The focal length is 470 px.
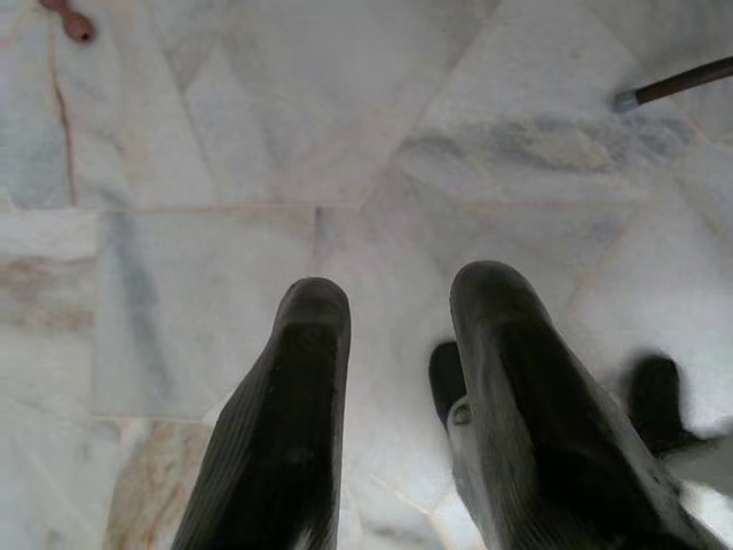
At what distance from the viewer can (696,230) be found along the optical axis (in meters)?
0.609

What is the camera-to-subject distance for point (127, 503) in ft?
2.202

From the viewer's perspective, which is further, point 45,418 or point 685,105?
point 45,418

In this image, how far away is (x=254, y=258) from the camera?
664mm

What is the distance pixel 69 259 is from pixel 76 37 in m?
0.342

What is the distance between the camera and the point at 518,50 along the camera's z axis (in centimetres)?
64.4

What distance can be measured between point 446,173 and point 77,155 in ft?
1.828

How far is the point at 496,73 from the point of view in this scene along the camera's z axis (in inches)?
25.39

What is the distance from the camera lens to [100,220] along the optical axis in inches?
27.41

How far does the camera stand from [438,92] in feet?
2.137

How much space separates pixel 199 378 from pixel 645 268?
62.9 centimetres

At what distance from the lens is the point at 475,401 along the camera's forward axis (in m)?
0.085

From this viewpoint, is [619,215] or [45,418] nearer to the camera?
[619,215]

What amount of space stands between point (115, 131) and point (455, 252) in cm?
53.9

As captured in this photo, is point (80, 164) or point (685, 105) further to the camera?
point (80, 164)

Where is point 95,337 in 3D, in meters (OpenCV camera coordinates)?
(-0.407, 0.092, 0.688)

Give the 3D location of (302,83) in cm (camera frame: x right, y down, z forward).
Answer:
(-9.7, -27.8, 67.2)

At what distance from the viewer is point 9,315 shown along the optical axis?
2.320 ft

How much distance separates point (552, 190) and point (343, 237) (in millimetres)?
291

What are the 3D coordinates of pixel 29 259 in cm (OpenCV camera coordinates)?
(-52.1, -2.5, 70.8)

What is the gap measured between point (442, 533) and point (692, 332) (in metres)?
0.421
